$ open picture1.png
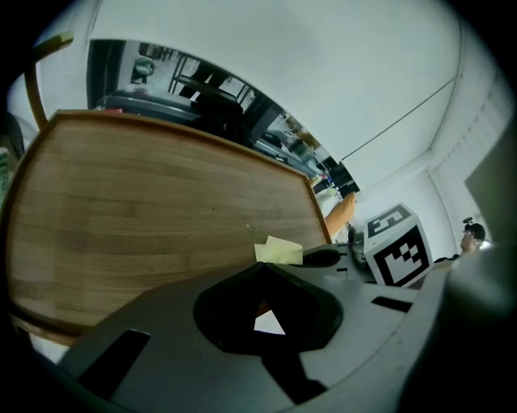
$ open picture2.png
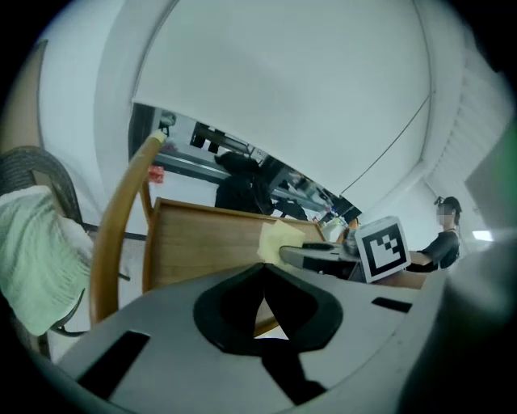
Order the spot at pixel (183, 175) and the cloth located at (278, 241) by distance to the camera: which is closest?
The cloth located at (278, 241) is in front.

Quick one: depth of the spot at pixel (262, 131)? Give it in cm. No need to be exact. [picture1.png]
65 cm, roughly.

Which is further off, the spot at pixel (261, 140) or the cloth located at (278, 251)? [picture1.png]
The spot at pixel (261, 140) is further.

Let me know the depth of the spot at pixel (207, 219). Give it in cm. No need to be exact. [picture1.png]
Estimated at 16 cm.

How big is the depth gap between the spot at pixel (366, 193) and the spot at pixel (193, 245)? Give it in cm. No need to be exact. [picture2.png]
Roughly 114 cm.

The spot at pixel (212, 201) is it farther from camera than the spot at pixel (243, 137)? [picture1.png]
Nope

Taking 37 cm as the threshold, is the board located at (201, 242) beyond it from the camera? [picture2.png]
Nope

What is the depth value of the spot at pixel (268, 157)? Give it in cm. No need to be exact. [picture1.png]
The spot at pixel (268, 157) sits about 30 cm away.

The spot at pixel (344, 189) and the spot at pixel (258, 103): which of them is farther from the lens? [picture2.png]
The spot at pixel (344, 189) is the farther one.

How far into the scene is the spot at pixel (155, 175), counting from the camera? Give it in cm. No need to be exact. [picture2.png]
The spot at pixel (155, 175) sits about 53 cm away.

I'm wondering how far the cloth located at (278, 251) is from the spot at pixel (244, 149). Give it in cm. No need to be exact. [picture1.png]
About 21 cm.

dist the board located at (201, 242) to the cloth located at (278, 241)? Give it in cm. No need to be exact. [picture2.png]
They're about 17 cm apart.

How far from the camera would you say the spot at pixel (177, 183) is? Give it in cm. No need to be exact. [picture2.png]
The depth is 61 cm.

